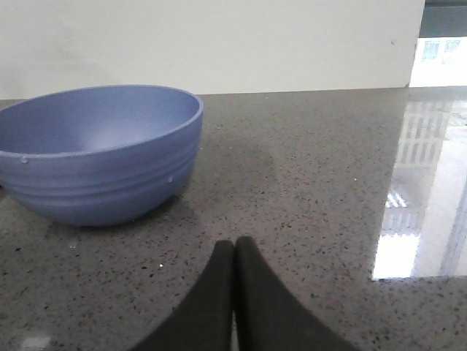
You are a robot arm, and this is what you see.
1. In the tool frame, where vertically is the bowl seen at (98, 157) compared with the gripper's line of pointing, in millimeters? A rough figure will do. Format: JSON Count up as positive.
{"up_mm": 10}
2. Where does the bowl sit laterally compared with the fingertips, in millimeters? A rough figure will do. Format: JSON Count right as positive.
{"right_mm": -72}
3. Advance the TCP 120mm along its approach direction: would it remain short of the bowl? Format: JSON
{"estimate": false}
